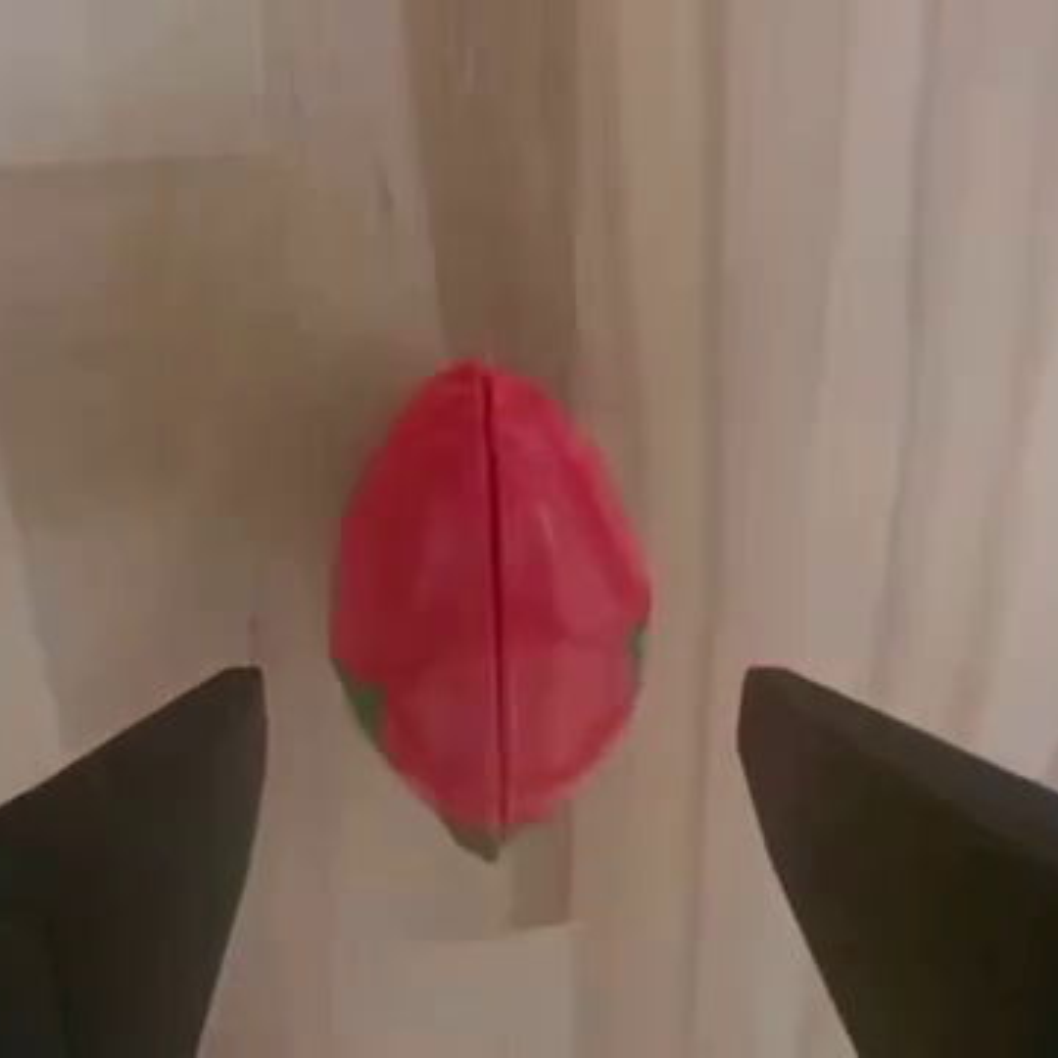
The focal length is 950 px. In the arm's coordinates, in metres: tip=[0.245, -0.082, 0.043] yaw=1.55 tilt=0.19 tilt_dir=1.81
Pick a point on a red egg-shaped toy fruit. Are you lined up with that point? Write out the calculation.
Red egg-shaped toy fruit: pixel (489, 615)
Where the gripper would land: (482, 632)
Offset right in the image ≈ 0.001 m
Offset up in the image ≈ 0.002 m
Image right, in the arm's axes = (cos(yaw), sin(yaw)) = (cos(1.55), sin(1.55)) = (0.021, 1.000)
Image up, in the arm's axes = (-sin(yaw), cos(yaw)) = (-1.000, 0.021)
Move = offset right × image right + offset up × image up = 0.001 × (0.021, 1.000) + 0.002 × (-1.000, 0.021) = (-0.002, 0.001) m
New position = tip + move = (0.245, -0.082) + (-0.002, 0.001) = (0.243, -0.081) m
Length of the move = √((-0.002)² + 0.001²) = 0.002 m
Lined up (within 0.02 m)? 0.002 < 0.02, so yes
